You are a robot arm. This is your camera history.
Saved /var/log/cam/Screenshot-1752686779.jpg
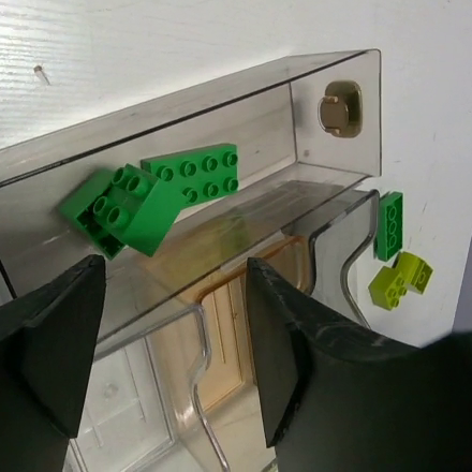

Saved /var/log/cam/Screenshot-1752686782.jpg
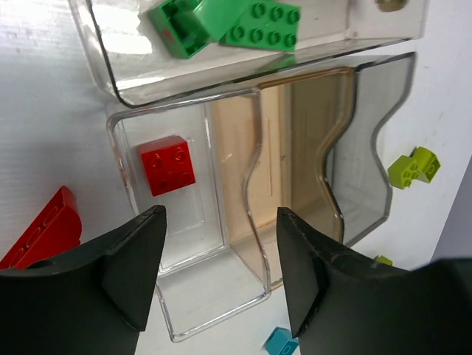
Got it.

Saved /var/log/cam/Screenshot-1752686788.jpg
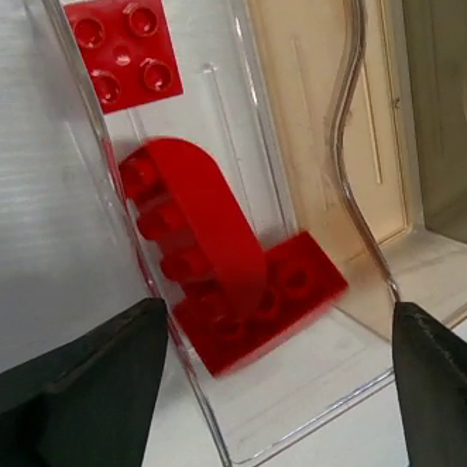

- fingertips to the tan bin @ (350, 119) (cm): 13.0
